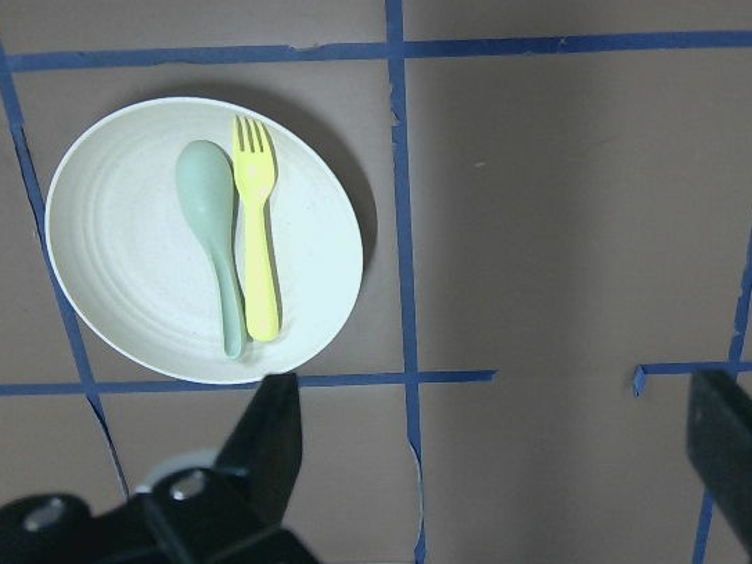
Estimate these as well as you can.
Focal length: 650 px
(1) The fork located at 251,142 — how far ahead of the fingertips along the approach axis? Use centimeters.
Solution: Approx. 24.8 cm
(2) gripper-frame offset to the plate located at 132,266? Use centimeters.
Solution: 23.2 cm to the left, 4.5 cm down, 27.4 cm forward
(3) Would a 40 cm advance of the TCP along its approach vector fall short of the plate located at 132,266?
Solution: No
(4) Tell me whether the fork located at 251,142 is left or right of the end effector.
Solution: Left
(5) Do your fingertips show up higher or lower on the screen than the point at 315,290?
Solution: Lower
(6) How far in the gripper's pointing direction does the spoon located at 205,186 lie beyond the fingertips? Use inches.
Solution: Approx. 10.2 in
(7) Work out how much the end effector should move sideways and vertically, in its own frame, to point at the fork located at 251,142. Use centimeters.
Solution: 13.6 cm to the left, 4.1 cm up
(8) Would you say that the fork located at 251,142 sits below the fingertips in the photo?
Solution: No
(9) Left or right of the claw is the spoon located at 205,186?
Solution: Left
